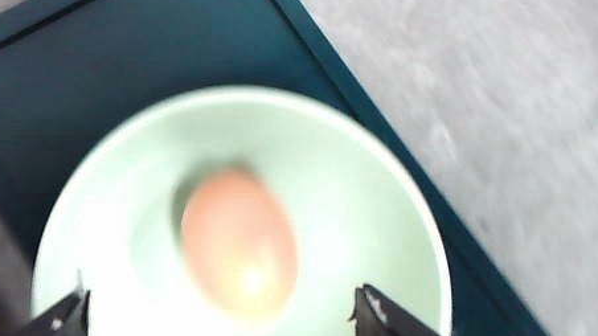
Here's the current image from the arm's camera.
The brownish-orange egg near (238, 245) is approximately 0.04 m in width.
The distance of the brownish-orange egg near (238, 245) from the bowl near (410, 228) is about 0.07 m.
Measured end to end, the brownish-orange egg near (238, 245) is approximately 0.06 m.
